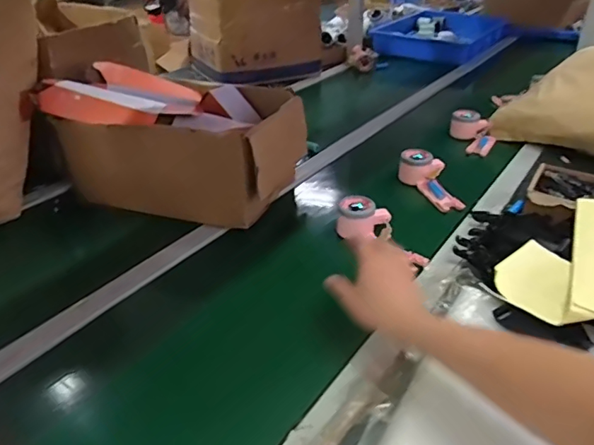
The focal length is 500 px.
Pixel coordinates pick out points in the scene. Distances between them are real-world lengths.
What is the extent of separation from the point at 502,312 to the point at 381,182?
42.7 cm

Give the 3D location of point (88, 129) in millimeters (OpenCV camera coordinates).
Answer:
(-334, -148, 787)

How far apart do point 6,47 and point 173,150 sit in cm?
30.2

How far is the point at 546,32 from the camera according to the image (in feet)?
6.11

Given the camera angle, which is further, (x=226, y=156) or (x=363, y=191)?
(x=363, y=191)

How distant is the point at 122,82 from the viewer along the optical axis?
896 mm

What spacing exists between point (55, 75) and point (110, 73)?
0.10 meters

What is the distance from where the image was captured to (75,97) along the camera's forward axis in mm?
805

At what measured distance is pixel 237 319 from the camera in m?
0.77

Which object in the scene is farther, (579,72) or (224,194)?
(579,72)

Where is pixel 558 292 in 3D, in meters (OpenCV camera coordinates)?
(0.313, 0.083, 0.599)

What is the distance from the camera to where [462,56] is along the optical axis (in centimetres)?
168.3

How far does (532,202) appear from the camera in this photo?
0.80 m

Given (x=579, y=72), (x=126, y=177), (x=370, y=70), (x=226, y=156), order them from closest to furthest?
(x=226, y=156) < (x=126, y=177) < (x=579, y=72) < (x=370, y=70)

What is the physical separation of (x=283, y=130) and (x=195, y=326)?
0.36 meters

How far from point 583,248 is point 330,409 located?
1.351ft

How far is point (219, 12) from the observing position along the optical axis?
1.33 m

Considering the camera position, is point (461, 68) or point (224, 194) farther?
point (461, 68)

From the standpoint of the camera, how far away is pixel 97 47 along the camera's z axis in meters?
0.93

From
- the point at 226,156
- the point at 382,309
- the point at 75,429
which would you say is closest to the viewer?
the point at 382,309

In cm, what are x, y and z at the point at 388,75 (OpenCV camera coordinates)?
(31.5, -50.6, 171.7)

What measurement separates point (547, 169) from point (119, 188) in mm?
735

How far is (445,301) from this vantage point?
2.071 feet
